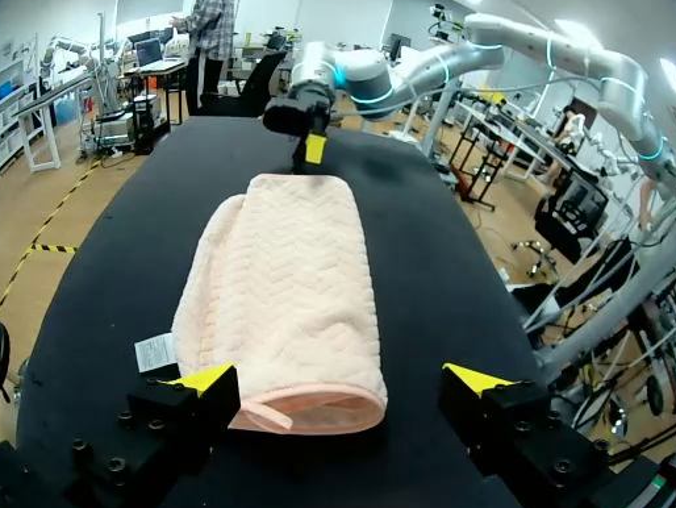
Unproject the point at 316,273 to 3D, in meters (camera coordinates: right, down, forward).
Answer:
(-0.022, 0.020, 0.285)

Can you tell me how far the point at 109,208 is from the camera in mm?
338

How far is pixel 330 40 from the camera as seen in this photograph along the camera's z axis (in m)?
2.955

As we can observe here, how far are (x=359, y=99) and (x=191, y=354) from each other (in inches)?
21.39

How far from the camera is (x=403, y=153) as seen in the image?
69.8cm

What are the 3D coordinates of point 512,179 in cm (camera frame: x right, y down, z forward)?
(228.3, -99.2, 305.9)

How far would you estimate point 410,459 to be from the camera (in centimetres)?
20.5

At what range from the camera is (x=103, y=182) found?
135.8 cm

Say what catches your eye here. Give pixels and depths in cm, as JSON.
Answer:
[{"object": "label", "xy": [155, 353], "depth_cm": 21.6}, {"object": "towel", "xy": [287, 294], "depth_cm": 26.1}]

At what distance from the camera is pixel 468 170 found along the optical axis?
2562mm

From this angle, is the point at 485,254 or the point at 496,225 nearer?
the point at 485,254

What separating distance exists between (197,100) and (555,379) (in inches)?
97.44

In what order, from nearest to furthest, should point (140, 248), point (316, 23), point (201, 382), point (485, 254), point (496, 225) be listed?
point (201, 382)
point (140, 248)
point (485, 254)
point (496, 225)
point (316, 23)

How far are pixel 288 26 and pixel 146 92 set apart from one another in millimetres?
2269

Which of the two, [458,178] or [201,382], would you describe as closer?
[201,382]

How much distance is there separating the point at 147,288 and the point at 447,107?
2429 mm

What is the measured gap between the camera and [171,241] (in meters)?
0.326

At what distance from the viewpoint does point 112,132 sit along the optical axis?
146.8cm
